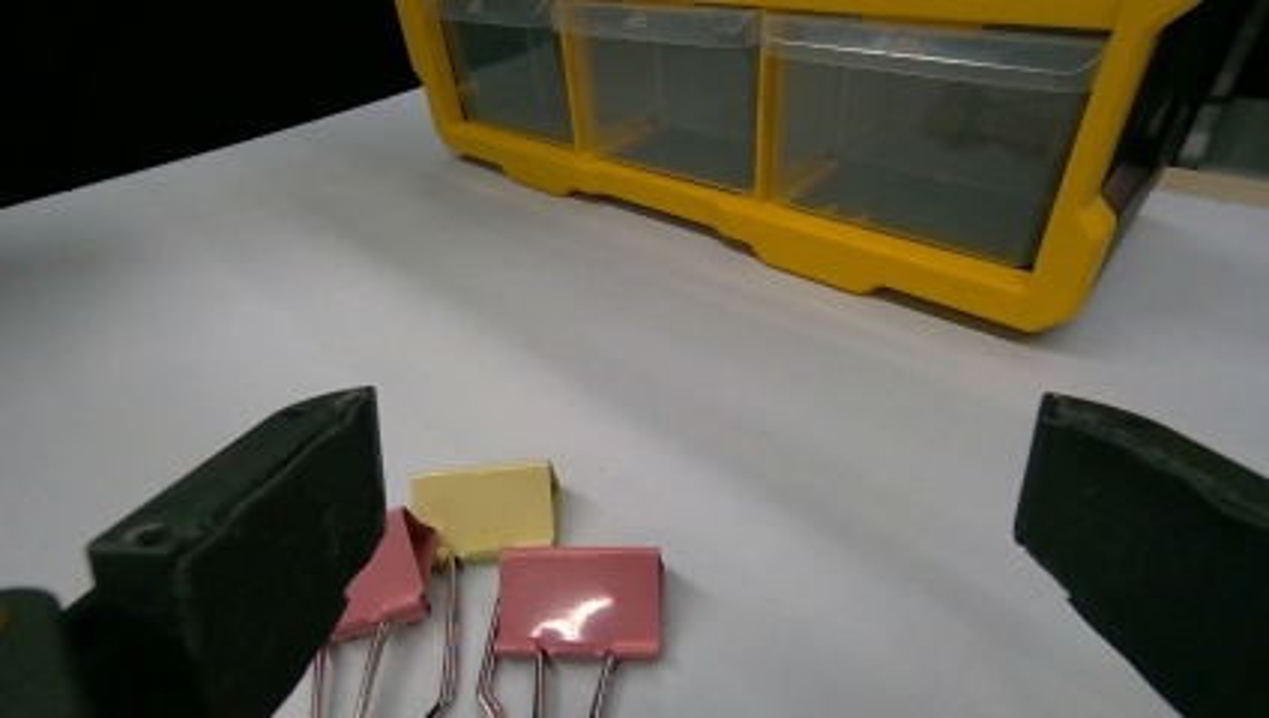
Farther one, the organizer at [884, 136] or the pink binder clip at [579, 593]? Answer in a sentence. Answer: In terms of distance to the camera, between the organizer at [884, 136] and the pink binder clip at [579, 593] the larger belongs to the organizer.
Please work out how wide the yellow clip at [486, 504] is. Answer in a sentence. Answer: The width of the yellow clip at [486, 504] is 0.026 metres.
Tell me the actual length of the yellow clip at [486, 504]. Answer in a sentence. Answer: Lengthwise, the yellow clip at [486, 504] comes in at around 0.039 metres.
